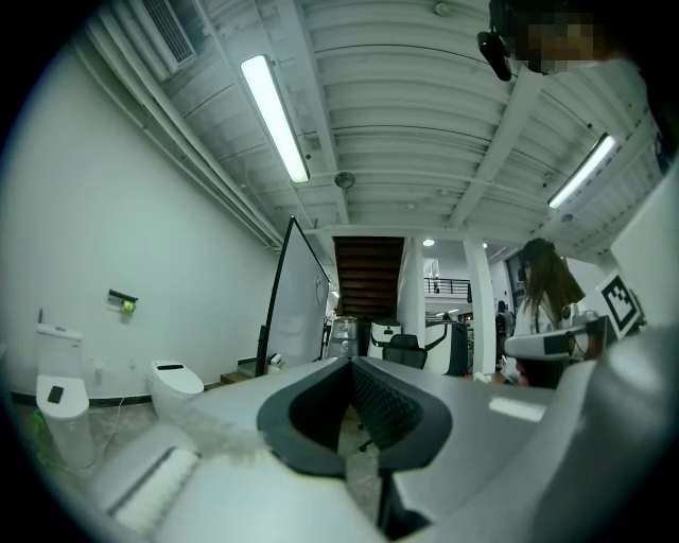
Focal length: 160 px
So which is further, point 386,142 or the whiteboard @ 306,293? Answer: point 386,142
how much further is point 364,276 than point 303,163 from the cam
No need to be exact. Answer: about 1.9 m
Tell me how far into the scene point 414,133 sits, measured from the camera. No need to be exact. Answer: about 1.1 m
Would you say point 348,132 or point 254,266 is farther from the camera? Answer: point 254,266
